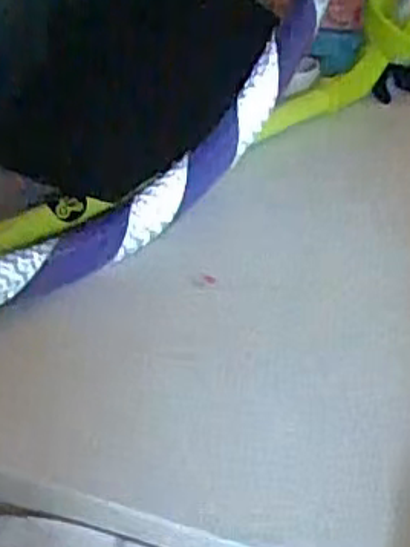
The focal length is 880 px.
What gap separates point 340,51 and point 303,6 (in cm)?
8.8

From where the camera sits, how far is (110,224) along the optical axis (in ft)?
2.276

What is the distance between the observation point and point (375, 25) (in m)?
0.907

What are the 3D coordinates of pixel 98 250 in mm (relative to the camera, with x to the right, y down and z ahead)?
(-81, -16, 682)

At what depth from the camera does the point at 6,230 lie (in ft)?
2.242

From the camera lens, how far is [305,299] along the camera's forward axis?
1.015m

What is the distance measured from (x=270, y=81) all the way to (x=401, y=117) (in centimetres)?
19.1

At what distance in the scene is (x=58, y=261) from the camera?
2.149 feet

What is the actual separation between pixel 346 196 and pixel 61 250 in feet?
1.298

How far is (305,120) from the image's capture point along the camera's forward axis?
0.898 m

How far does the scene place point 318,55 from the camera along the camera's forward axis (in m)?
0.928

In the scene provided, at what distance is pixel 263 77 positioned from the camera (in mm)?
804

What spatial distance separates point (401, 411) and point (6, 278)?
0.701 metres

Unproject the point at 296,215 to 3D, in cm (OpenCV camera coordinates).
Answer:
(9.7, -6.0, 93.8)

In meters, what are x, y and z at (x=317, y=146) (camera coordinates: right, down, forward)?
(0.115, -0.127, 0.907)

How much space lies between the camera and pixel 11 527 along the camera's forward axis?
0.509m

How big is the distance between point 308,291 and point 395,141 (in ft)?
0.634
